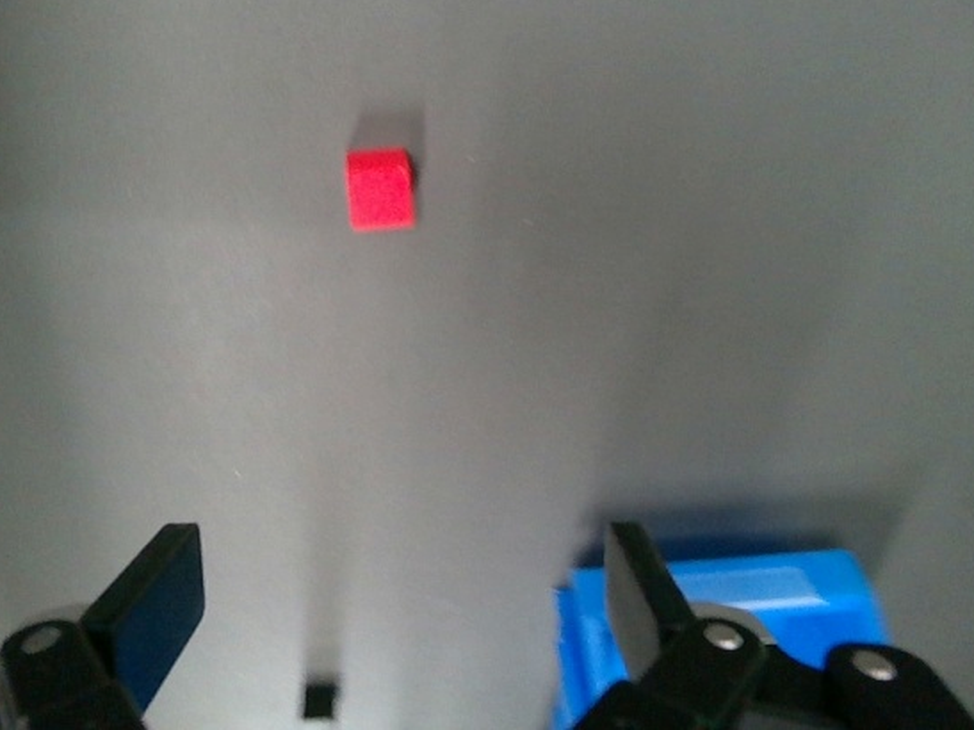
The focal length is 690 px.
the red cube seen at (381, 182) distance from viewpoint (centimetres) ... 39.2
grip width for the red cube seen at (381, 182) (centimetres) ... 3.6
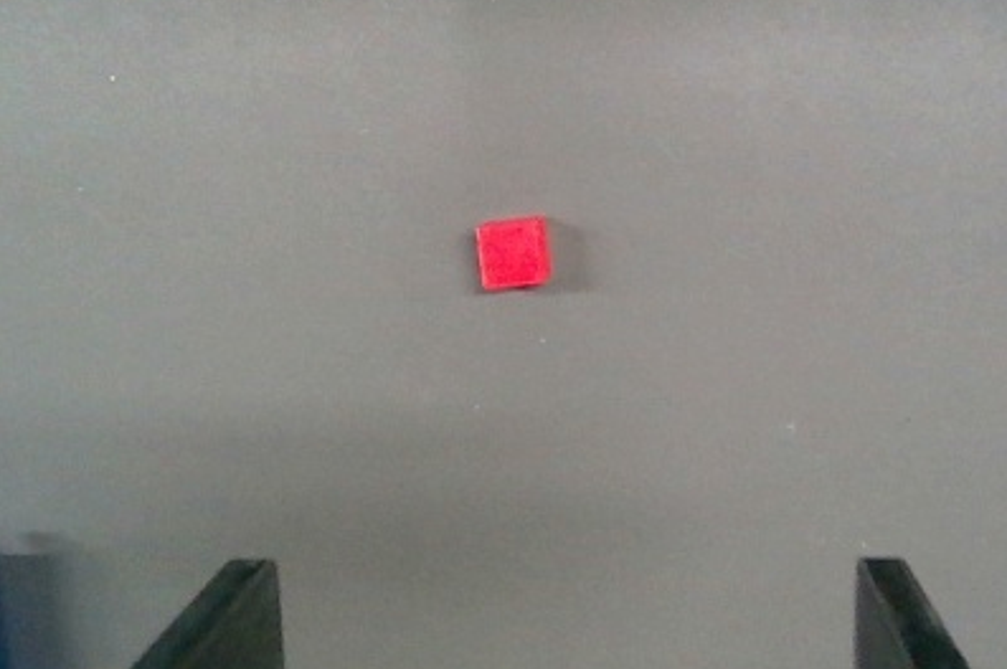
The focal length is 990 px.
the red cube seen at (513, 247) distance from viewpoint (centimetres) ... 58.2
